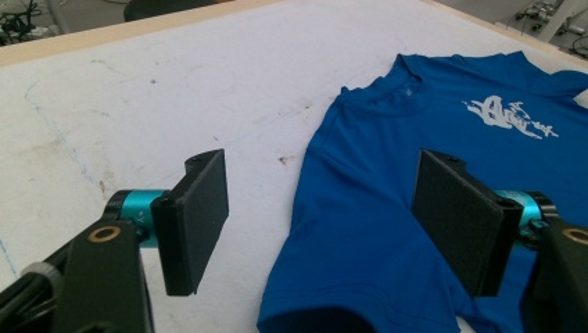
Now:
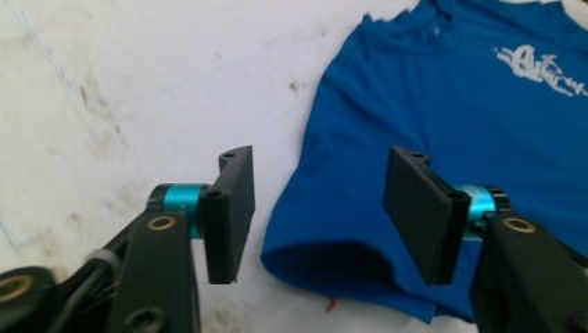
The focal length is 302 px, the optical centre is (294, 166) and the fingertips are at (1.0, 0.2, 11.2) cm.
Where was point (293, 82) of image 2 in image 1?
[282, 155]
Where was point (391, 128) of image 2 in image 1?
[373, 191]
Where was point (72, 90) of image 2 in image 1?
[93, 184]
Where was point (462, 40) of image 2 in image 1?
[433, 98]
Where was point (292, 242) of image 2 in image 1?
[285, 308]
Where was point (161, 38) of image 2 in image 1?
[166, 128]
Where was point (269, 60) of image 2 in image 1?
[260, 137]
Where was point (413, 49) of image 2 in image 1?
[389, 112]
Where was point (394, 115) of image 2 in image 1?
[375, 178]
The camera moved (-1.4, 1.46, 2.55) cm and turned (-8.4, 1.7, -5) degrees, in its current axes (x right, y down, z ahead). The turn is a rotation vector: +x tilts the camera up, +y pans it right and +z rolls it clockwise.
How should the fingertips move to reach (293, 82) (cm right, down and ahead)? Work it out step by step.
In image 1: (282, 155)
Lens distortion: small
With the camera's turn undone = (282, 155) rotated by (8.4, -1.7, 5) degrees = (276, 109)
Parallax in y = 109 - 82 = 27 px
Pixels from centre = 109 - 166 = -57 px
Depth = (focal length * move down - pixels from centre * move ahead) / parallax = (302 * 1.46 - (-57) * 2.55) / 27 = (440.92 - (-145.35)) / 27 = 586.27 / 27 = 21.7 cm
Right of the camera = (x - centre x) * depth / focal length = (293 - 294) * 21.7 / 302 = -0.1 cm
Down from the camera = (y - centre y) * depth / focal length = (82 - 166) * 21.7 / 302 = -6.0 cm
From the fingertips = (right, down, depth) - fingertips = (-0.1, -6.0, 21.7) - (1.0, 0.2, 11.2) = (-1.1, -6.2, 10.5) cm
Between the fingers? no
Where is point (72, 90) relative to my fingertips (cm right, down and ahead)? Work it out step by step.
In image 1: (93, 184)
Lens distortion: small
With the camera's turn undone = (93, 184) rotated by (8.4, -1.7, 5) degrees = (80, 121)
Parallax in y = 121 - 90 = 31 px
Pixels from centre = 121 - 166 = -45 px
Depth = (focal length * move down - pixels from centre * move ahead) / parallax = (302 * 1.46 - (-45) * 2.55) / 31 = (440.92 - (-114.75)) / 31 = 555.67 / 31 = 17.9 cm
Right of the camera = (x - centre x) * depth / focal length = (72 - 294) * 17.9 / 302 = -13.2 cm
Down from the camera = (y - centre y) * depth / focal length = (90 - 166) * 17.9 / 302 = -4.5 cm
From the fingertips = (right, down, depth) - fingertips = (-13.2, -4.5, 17.9) - (1.0, 0.2, 11.2) = (-14.2, -4.7, 6.7) cm
Between the fingers? no
